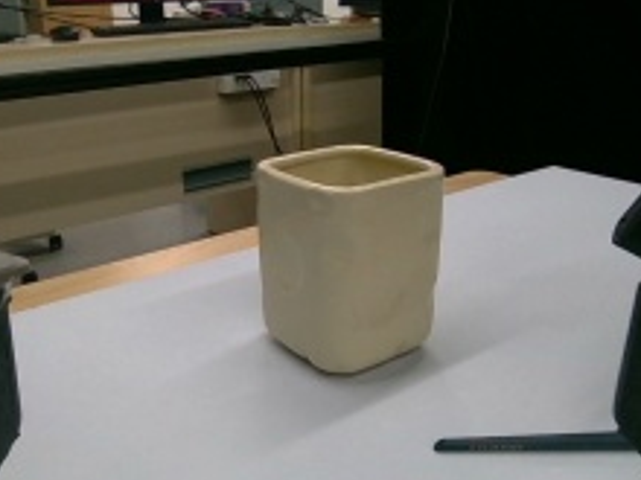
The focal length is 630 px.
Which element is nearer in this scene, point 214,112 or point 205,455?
point 205,455

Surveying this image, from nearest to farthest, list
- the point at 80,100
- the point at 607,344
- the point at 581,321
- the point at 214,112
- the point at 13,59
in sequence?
the point at 607,344
the point at 581,321
the point at 13,59
the point at 80,100
the point at 214,112

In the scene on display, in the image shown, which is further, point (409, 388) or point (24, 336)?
point (24, 336)

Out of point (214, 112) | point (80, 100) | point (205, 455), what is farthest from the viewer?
point (214, 112)

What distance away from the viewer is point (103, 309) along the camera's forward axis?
423 millimetres

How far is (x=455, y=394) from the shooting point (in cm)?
33.4

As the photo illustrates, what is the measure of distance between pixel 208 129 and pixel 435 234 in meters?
1.351

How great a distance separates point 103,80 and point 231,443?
97.8 cm

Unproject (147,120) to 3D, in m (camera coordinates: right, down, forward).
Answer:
(-0.422, -0.290, 1.510)

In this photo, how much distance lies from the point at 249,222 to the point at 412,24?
85.2 centimetres

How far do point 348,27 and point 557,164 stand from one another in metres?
0.603

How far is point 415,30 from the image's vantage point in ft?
4.962

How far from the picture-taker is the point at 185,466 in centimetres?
27.6

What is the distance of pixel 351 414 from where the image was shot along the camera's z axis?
31.6cm

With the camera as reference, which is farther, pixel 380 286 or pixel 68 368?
pixel 68 368

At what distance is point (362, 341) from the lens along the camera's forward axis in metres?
0.336

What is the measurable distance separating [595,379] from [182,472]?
0.221m

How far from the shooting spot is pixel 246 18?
6.219ft

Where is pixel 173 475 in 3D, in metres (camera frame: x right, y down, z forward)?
(-0.065, 0.105, 0.270)

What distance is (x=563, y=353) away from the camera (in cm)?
37.3

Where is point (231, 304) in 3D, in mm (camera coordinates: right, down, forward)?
(-62, 44, 432)

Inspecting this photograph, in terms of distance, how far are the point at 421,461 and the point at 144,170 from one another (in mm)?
1381

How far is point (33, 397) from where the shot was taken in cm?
32.3
